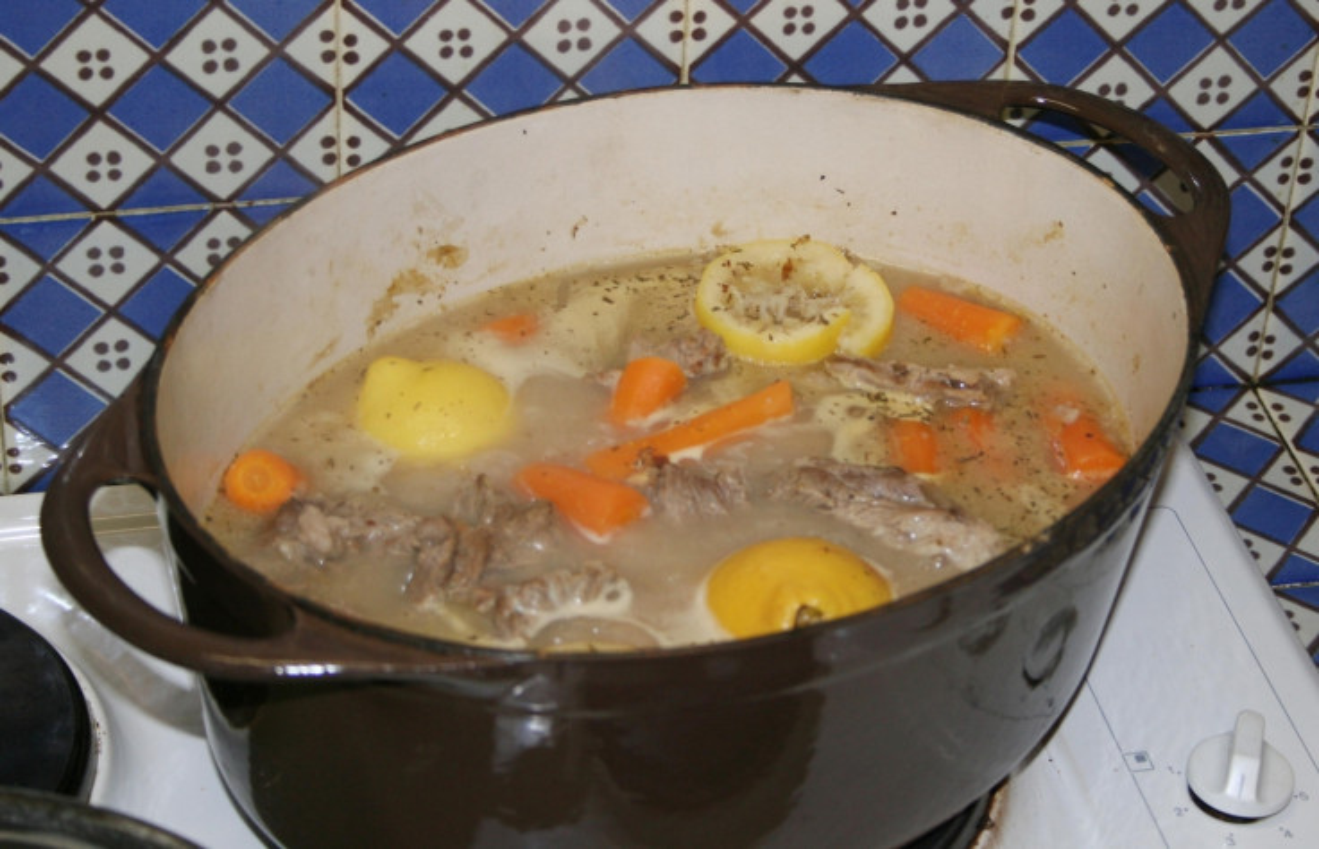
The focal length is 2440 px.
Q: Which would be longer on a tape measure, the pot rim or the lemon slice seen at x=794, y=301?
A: Larger one: the pot rim.
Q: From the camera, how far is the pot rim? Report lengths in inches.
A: Around 25.5in.
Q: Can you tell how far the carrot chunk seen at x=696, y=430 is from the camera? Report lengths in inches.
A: Approximately 33.2in.
